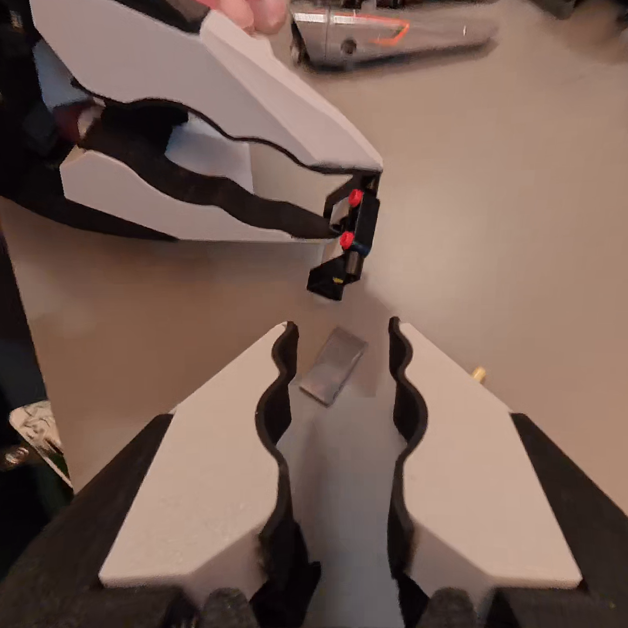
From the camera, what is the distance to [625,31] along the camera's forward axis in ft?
0.724

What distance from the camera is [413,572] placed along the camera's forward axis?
6.9 centimetres

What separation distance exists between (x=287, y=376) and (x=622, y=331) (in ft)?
0.447

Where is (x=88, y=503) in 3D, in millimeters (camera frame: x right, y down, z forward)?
(-37, 32, 72)

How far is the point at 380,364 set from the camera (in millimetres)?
183

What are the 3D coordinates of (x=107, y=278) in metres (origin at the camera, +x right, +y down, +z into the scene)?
(-0.106, -0.016, 0.239)

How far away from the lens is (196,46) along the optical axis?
0.125m

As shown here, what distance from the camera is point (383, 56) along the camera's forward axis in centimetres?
25.3

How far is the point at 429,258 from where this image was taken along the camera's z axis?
198mm

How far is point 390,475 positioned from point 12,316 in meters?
0.302

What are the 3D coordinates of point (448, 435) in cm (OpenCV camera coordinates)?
(2.7, 2.5, 8.3)

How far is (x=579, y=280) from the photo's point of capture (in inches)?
6.94

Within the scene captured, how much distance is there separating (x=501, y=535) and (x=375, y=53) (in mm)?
246

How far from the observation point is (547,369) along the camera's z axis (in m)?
0.165

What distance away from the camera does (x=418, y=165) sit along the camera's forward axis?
21.9cm
